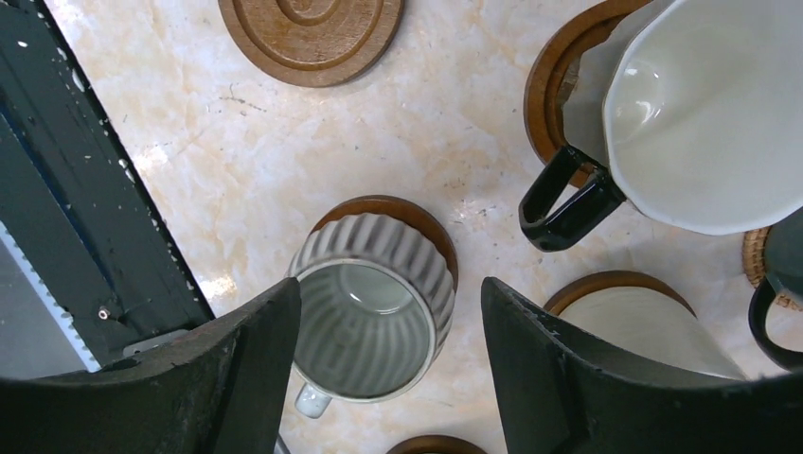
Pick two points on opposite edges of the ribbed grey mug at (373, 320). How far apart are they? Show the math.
Real span ≈ 10.2 cm
Edges: (367, 214), (378, 401)
Apparent span = √((378 − 367)² + (401 − 214)²) = 187 px
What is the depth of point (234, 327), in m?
0.10
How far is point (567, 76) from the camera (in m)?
0.23
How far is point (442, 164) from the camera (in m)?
0.26
